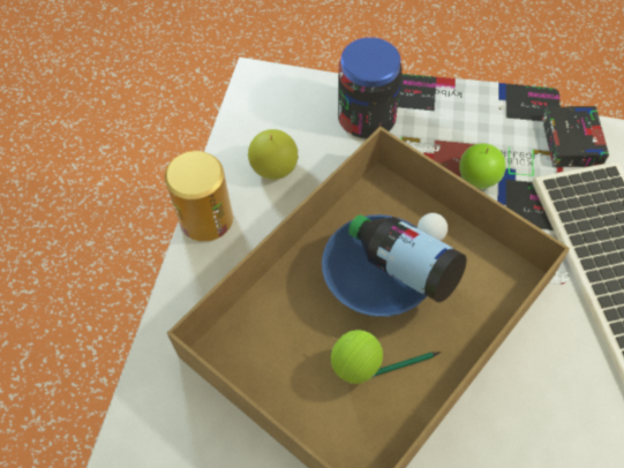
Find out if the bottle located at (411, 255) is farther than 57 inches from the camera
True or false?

false

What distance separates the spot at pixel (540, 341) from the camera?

35.4 inches

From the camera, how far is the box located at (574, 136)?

40.7 inches

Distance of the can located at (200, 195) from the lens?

35.2 inches

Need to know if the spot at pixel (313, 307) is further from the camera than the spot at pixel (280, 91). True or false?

false

